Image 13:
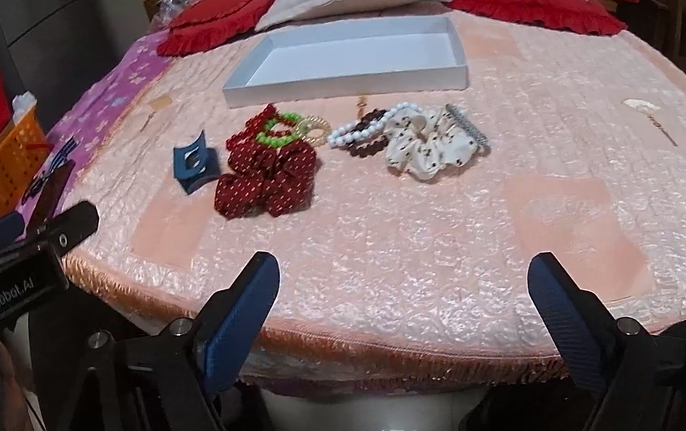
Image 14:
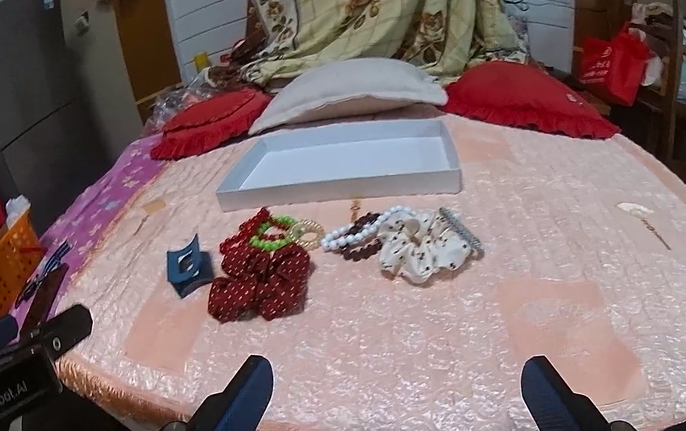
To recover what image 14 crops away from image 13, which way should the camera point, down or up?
down

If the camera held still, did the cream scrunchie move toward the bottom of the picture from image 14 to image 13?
no

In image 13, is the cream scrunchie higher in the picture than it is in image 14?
yes

